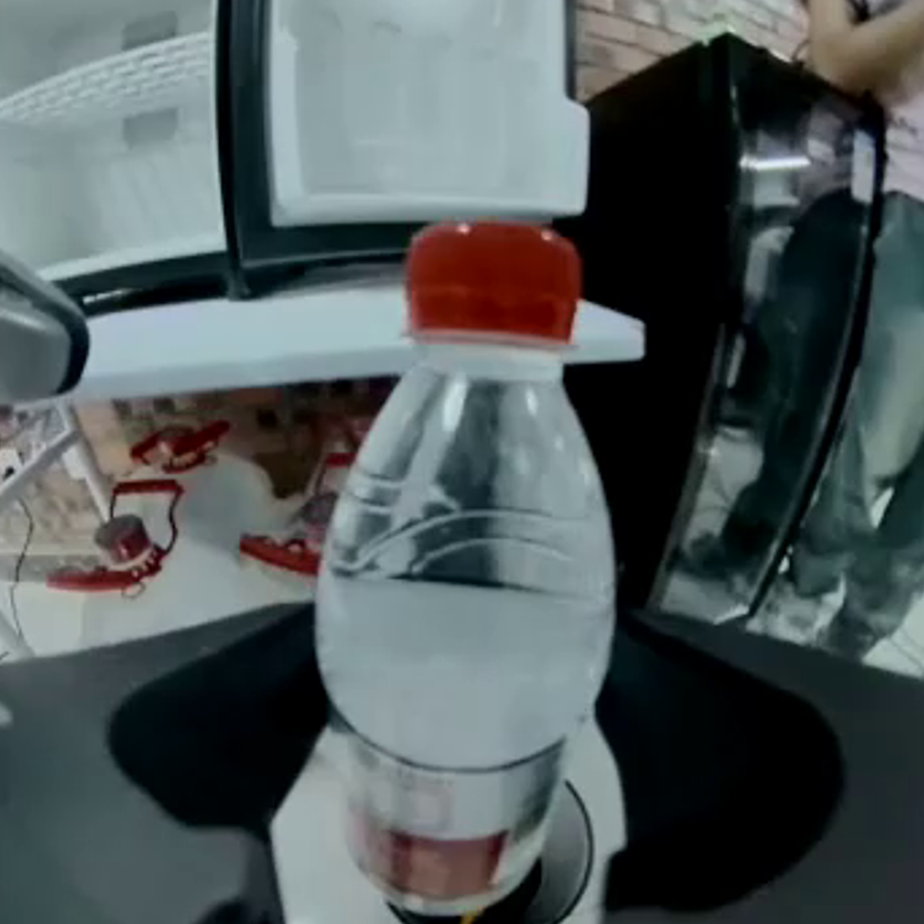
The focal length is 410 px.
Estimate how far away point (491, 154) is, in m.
0.40
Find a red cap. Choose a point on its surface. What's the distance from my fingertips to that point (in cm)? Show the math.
Where the fingertips would meet: at (435, 609), depth ≈ 10.7 cm
Red cap: at (475, 276), depth ≈ 6.3 cm
Ahead = object depth - fingertip depth = 6.3 - 10.7 = -4.4 cm
Right of the fingertips ≈ 0.9 cm
Down from the fingertips ≈ -7.6 cm
Distance = sqrt(ahead^2 + right^2 + down^2) = sqrt((-4.4)^2 + 0.9^2 + (-7.6)^2) = 8.8 cm
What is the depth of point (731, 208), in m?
0.38
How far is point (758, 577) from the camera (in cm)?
73.2
